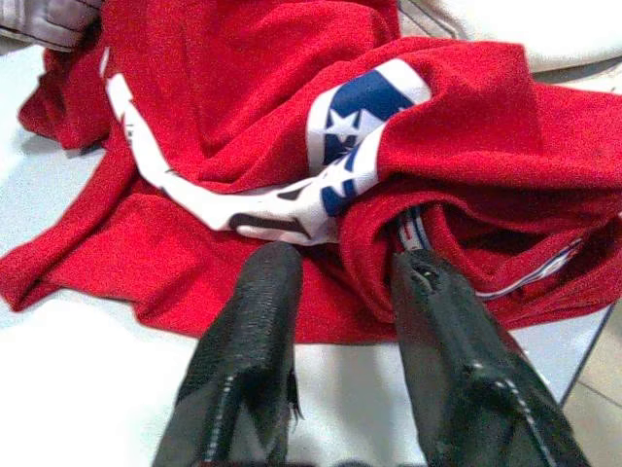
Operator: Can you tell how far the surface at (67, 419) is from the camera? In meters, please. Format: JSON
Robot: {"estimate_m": 0.140}
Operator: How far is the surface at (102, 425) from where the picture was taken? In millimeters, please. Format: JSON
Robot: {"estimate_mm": 136}
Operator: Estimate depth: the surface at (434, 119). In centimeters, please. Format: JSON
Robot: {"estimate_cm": 9.9}
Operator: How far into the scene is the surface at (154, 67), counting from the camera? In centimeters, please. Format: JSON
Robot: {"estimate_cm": 18.0}
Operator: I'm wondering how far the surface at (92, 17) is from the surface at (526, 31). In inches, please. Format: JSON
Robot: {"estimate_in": 8.4}
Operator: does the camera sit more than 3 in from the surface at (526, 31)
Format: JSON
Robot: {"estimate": true}
